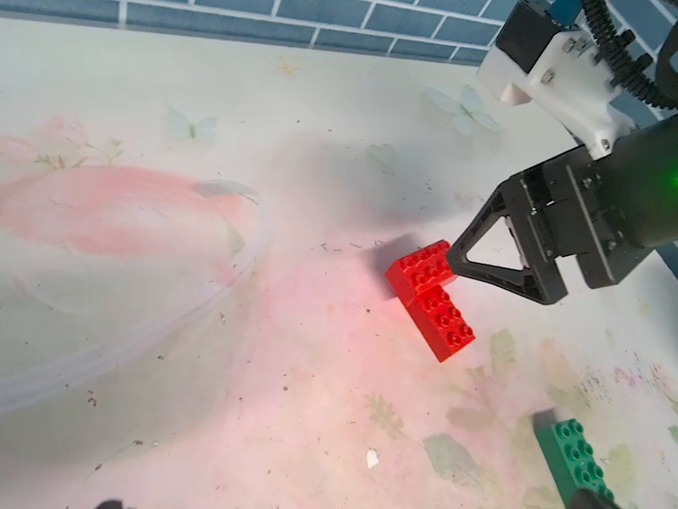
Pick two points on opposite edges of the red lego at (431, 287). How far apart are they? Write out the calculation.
Real span ~ 7.9 cm
Edge pixels: (414, 253), (461, 347)
Span in pixels = sqrt((461 - 414)**2 + (347 - 253)**2) = 105 px
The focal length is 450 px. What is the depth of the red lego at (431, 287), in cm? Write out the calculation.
Depth = focal length * real span / span in pixels = 450 * 7.9 / 105 = 33.9 cm
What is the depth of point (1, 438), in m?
0.232
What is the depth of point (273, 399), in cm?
29.9
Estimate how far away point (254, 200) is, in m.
0.374
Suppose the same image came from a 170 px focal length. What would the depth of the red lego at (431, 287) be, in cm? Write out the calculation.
Depth = focal length * real span / span in pixels = 170 * 7.9 / 105 = 12.8 cm
